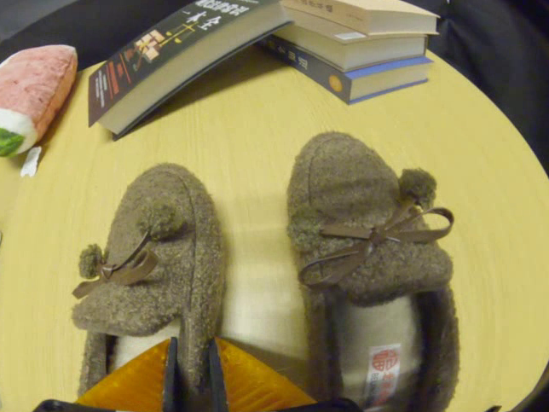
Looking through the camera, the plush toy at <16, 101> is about 0.215m away.
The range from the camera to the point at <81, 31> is 0.376m.
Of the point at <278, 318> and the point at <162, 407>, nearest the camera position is the point at <162, 407>.
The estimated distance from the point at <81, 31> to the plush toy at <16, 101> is 0.350m.
